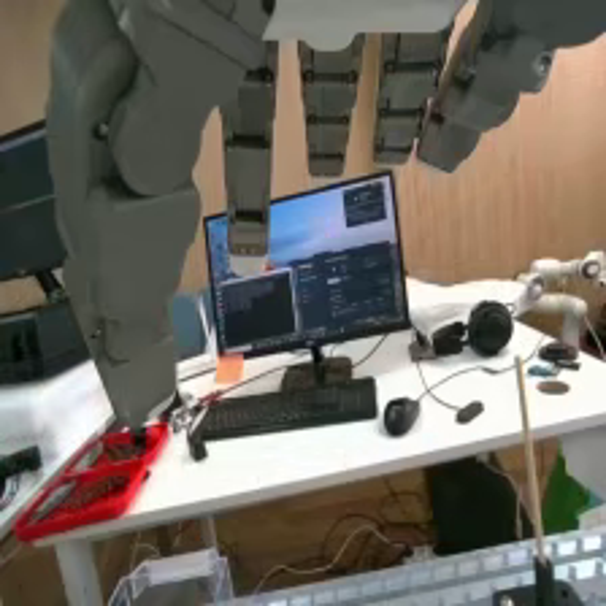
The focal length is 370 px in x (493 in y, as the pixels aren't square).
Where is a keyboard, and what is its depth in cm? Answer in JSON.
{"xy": [355, 401], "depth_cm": 85.3}
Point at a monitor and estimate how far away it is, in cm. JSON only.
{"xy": [334, 271], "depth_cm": 101.5}
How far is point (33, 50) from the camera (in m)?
2.653
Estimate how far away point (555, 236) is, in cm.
257.0
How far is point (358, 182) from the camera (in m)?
1.003
